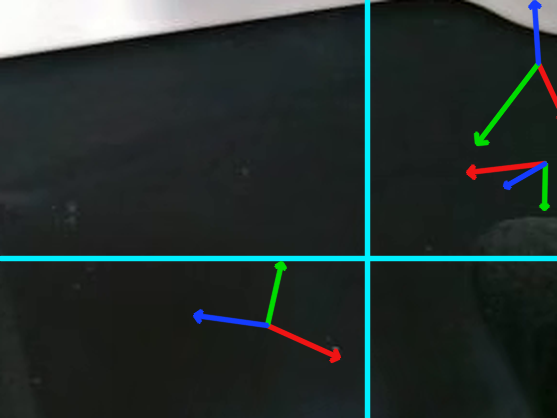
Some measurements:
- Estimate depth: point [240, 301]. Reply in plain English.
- Its depth is about 17.7 cm.
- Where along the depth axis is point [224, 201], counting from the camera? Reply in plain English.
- That's 19.0 cm.
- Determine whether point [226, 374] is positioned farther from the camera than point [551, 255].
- Yes
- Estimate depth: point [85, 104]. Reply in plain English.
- Close to 19.8 cm.
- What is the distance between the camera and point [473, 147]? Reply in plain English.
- Roughly 20.5 cm.
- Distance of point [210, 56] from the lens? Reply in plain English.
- 21.0 cm, roughly.
